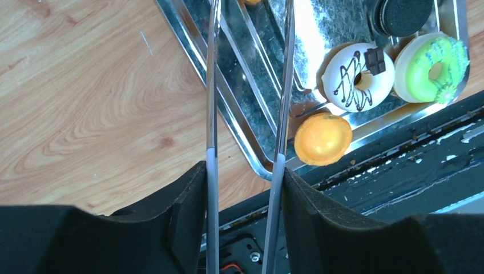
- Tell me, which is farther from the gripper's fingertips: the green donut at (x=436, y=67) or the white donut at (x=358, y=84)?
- the green donut
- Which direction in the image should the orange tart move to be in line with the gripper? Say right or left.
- left
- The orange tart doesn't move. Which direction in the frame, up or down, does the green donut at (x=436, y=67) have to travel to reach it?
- down
